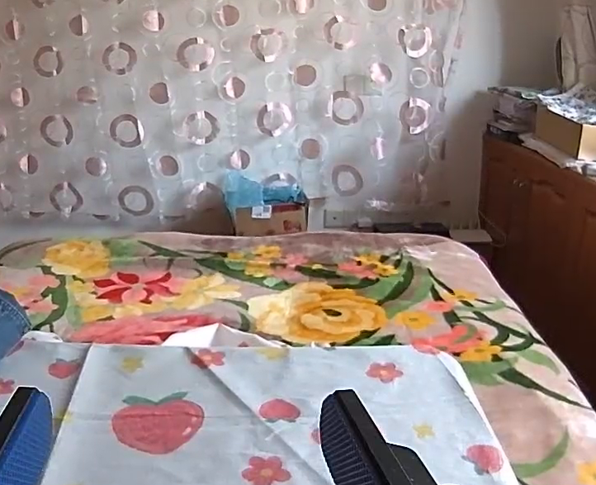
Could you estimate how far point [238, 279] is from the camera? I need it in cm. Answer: 131.7 cm
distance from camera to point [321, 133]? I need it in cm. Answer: 213.6 cm
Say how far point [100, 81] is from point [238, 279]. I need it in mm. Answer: 1213 mm
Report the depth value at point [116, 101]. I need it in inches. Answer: 79.1 in
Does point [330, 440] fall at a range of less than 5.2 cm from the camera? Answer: no
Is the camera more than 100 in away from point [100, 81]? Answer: no
